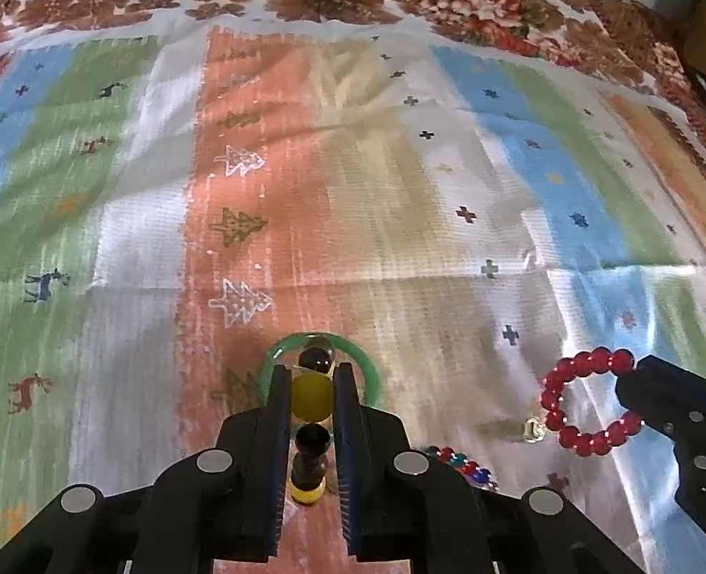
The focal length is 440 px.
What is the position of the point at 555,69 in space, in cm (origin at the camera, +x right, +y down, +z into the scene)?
(36.5, -37.4, 64.6)

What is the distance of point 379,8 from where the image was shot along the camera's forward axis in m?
0.611

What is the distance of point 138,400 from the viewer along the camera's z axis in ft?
0.755

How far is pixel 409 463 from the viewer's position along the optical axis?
0.246 feet

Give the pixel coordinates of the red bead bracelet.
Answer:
[584,402]

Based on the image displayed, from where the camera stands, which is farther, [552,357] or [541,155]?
[541,155]

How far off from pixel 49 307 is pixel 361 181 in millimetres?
269

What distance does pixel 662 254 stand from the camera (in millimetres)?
417

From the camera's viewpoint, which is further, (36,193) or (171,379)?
(36,193)

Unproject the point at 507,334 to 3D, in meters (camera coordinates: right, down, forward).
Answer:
(0.114, 0.035, 0.309)

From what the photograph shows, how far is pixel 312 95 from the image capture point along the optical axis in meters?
0.434

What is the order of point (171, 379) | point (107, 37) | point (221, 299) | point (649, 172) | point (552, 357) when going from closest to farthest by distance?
point (171, 379), point (221, 299), point (552, 357), point (107, 37), point (649, 172)

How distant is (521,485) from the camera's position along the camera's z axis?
24.8 centimetres

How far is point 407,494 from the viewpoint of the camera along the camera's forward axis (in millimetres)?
70

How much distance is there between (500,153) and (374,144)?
0.462 ft

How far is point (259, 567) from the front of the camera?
0.636ft

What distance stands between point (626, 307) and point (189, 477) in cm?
40.3

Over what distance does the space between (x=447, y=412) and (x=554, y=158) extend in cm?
34.8
